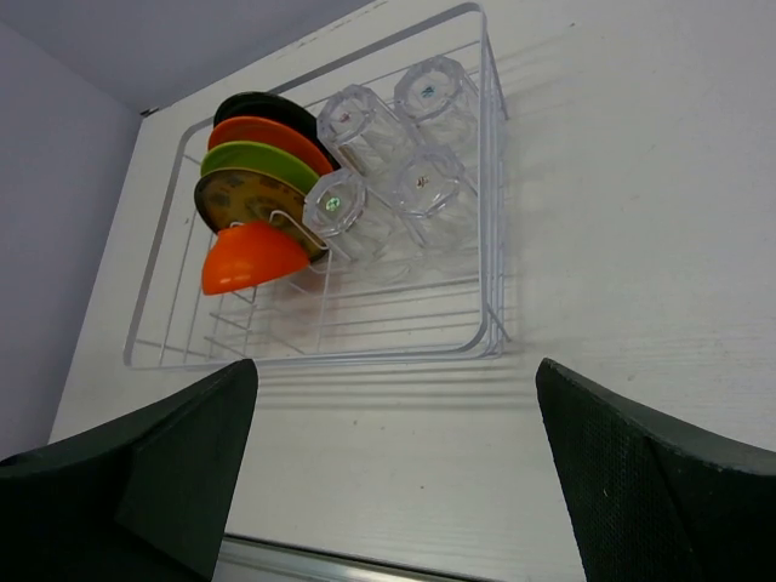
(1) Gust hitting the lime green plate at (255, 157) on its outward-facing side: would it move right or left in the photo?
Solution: right
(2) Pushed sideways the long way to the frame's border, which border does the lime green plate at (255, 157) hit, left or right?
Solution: right
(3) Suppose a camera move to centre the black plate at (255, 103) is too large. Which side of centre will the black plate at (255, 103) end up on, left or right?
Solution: right
